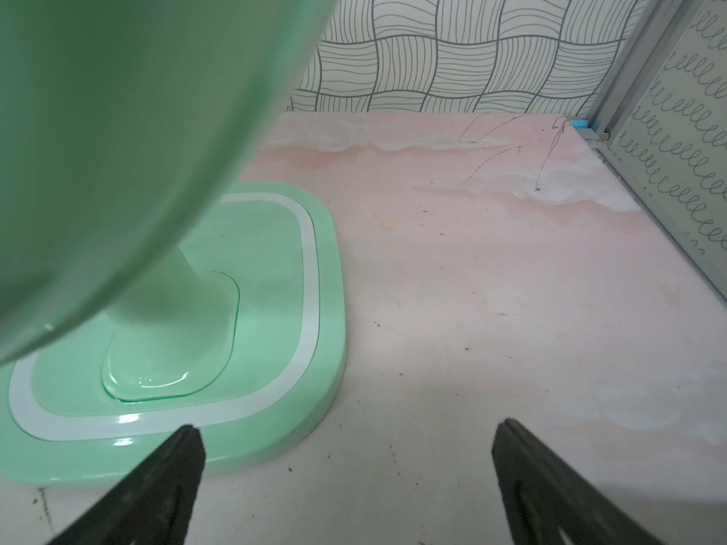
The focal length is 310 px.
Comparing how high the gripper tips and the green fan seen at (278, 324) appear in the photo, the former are lower.
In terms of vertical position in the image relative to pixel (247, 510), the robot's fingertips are further up.
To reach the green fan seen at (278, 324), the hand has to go left.
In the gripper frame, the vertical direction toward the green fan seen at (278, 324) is down.
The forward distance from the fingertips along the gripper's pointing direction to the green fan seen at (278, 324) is 7.9 centimetres.
